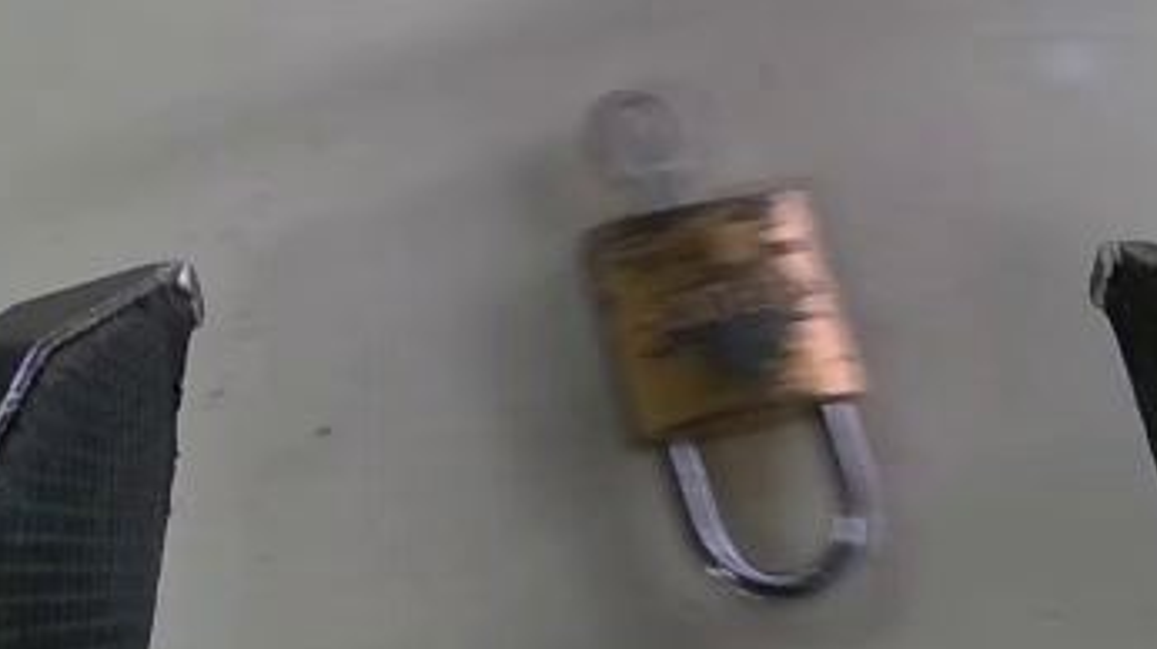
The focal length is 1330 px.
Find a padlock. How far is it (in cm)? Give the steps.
Position in the image: (720, 302)
Edge pixels: (655, 95), (807, 594)
Size in the image = sqrt((807 - 655)^2 + (594 - 95)^2) = 522 px
Actual size: about 4.8 cm
Depth = focal length * actual size / size in the image = 1330 * 4.8 / 522 = 12.2 cm
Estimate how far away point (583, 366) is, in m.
0.118
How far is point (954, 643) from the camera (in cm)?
10.3
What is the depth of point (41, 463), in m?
0.073
